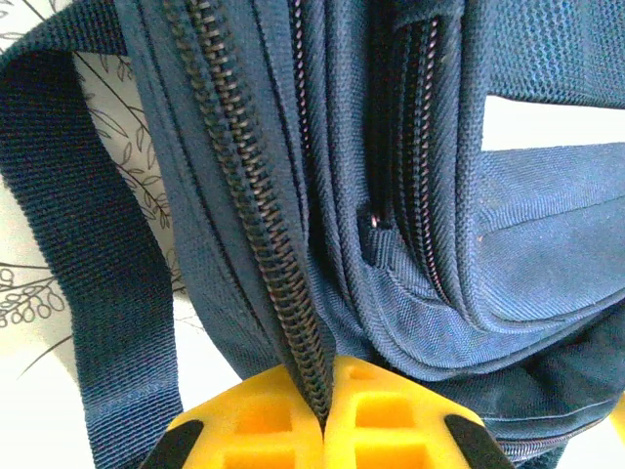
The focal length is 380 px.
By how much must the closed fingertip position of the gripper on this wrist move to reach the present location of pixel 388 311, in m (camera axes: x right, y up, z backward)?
(0.017, 0.015, -0.003)

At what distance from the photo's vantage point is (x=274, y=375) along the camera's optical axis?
78mm

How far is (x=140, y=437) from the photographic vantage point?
10.5 centimetres

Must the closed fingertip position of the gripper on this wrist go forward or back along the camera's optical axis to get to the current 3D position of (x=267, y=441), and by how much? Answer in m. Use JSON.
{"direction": "back", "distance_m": 0.036}

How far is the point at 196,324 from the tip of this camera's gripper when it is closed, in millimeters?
45

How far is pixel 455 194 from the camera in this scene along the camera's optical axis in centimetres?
8.2

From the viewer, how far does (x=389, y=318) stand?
0.320 feet

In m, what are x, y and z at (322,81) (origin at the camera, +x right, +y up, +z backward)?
(0.001, 0.028, -0.069)

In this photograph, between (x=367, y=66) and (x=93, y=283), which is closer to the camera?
(x=367, y=66)

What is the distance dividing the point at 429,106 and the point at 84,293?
9.3 cm

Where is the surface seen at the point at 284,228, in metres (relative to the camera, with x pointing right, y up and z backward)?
(-0.005, 0.001, -0.063)

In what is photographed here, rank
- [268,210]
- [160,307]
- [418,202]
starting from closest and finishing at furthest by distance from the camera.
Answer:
1. [268,210]
2. [418,202]
3. [160,307]

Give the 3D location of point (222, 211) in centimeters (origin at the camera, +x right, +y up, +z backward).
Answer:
(-1.5, 0.4, -6.2)

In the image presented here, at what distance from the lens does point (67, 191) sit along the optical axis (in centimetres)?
9.1

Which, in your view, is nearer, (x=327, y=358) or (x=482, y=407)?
(x=327, y=358)

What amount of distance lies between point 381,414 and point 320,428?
0.58 inches

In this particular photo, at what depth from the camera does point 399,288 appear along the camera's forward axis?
0.314ft

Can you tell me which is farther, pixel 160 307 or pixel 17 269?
pixel 160 307

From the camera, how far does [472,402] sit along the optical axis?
0.13 metres

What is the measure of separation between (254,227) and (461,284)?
5.7 centimetres

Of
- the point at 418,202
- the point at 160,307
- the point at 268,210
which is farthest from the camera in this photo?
the point at 160,307

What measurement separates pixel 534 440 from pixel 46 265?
165 mm

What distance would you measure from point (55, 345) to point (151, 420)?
0.03 m

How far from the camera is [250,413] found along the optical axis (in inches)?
2.72

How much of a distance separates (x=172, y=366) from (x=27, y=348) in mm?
36

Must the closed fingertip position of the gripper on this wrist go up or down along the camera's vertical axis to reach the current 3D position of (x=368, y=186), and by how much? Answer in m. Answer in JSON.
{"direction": "up", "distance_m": 0.045}

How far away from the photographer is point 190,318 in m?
0.12
